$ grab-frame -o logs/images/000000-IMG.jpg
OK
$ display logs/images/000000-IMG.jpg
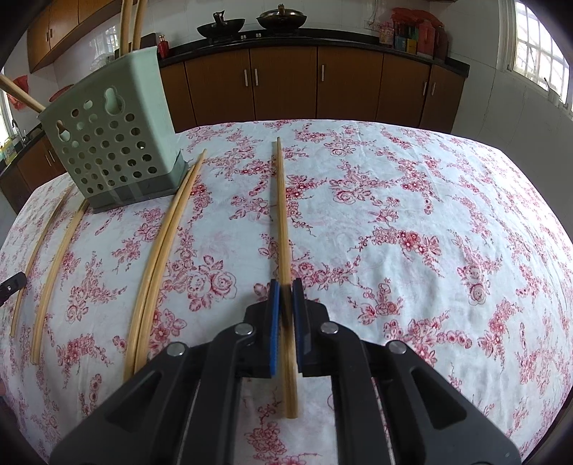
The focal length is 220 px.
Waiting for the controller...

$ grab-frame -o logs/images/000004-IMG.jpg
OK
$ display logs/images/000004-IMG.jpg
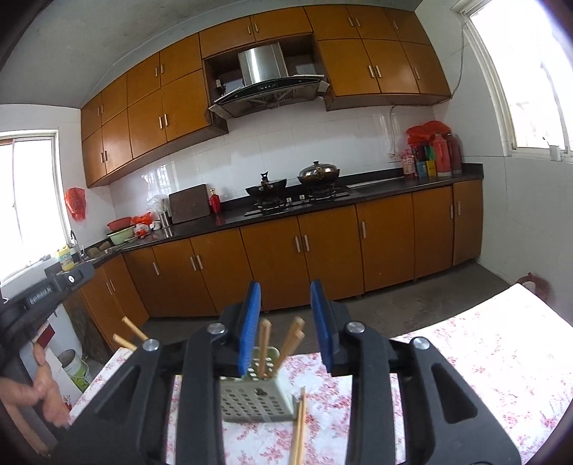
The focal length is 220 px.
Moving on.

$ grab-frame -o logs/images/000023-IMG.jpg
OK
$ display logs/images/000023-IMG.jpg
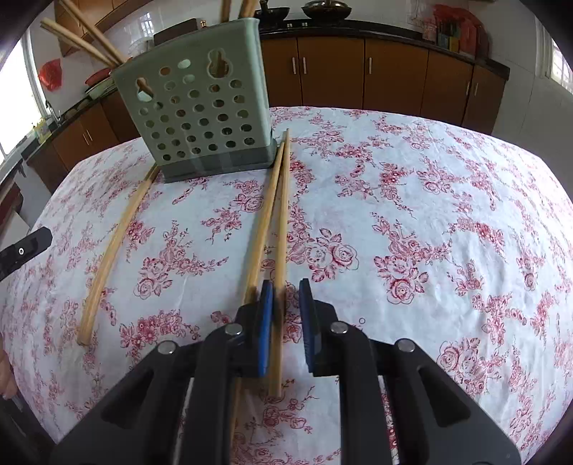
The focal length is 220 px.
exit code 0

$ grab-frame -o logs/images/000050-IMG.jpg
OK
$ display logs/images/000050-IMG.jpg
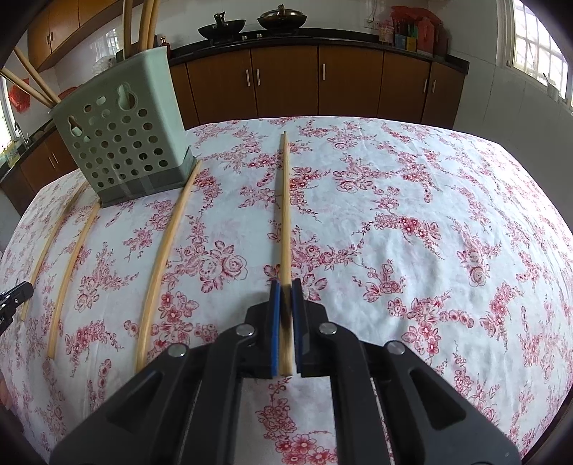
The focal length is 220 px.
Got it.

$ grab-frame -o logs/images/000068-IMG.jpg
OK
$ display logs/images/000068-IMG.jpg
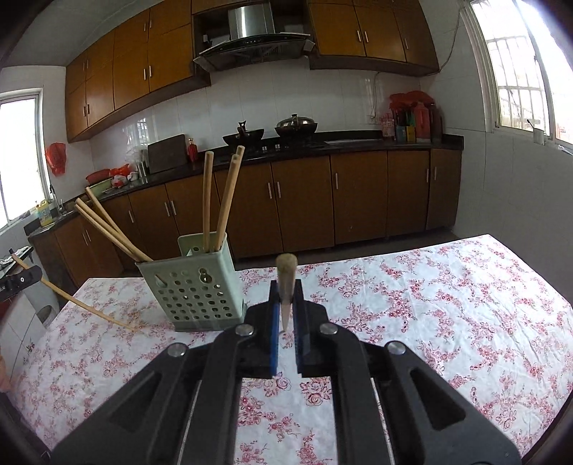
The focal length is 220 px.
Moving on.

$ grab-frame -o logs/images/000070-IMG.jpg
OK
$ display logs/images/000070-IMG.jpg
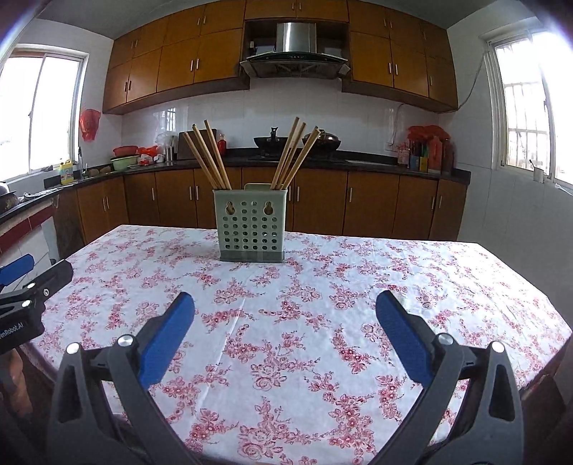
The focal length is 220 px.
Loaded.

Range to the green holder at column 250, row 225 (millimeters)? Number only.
401

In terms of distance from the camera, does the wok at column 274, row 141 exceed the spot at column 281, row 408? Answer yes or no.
Yes

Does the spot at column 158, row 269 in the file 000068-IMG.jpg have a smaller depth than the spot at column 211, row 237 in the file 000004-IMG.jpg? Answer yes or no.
Yes

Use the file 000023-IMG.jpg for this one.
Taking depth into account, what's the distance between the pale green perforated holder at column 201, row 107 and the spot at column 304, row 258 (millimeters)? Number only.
150

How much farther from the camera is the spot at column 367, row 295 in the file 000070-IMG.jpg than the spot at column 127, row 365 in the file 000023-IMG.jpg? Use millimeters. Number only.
229

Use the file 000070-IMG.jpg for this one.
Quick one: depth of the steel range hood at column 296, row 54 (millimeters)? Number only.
1257

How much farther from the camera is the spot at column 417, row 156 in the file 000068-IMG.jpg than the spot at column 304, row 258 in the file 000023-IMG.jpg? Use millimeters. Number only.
1171

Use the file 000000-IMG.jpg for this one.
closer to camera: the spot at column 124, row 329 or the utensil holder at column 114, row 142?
spot at column 124, row 329

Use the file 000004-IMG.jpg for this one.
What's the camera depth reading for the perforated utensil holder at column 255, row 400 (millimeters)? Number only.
246

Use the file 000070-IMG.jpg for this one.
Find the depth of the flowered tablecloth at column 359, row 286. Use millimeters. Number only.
355

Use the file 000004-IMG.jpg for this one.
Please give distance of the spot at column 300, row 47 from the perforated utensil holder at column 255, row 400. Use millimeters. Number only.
2175

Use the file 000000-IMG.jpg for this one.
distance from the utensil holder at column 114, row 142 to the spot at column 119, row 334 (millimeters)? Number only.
157

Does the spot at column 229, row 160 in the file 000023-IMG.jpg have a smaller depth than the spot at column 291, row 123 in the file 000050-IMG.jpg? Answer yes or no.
Yes

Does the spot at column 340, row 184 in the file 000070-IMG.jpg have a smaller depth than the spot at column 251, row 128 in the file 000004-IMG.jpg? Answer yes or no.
Yes

